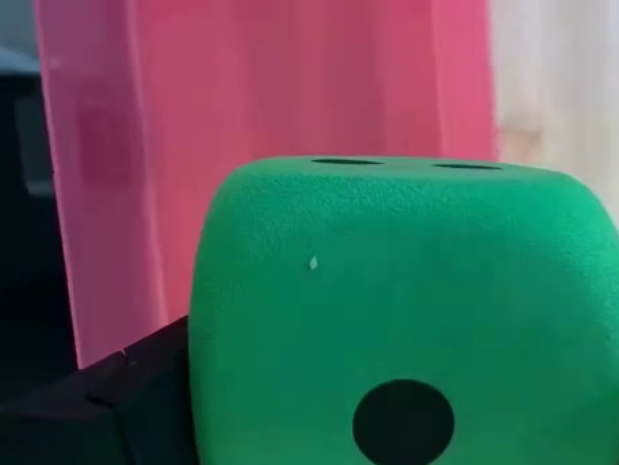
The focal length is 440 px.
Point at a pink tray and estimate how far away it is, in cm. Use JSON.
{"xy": [198, 86], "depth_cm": 24.4}
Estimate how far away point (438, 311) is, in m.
0.07
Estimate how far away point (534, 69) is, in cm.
24.3
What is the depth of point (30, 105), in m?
0.19
